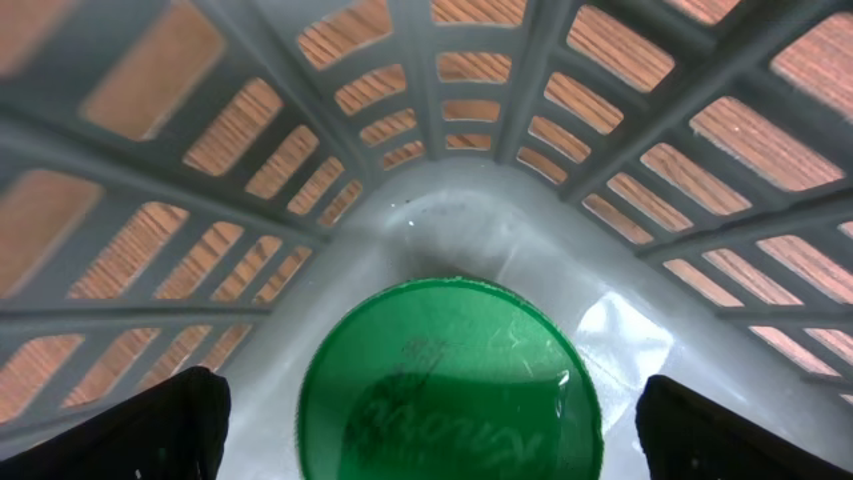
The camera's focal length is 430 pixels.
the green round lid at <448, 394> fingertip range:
8 mm
